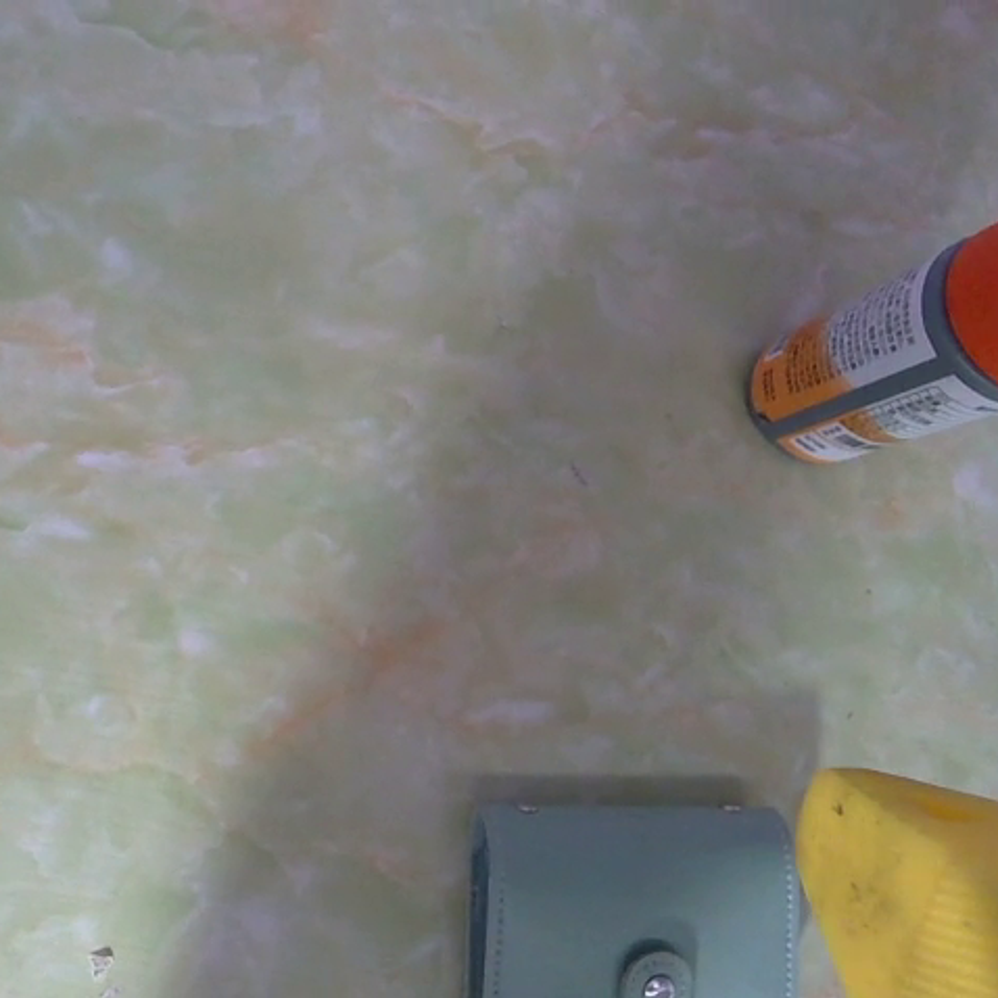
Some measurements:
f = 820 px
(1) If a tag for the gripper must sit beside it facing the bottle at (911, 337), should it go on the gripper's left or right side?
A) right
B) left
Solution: A)
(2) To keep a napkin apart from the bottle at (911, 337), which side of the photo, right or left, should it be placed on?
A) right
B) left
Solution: B)
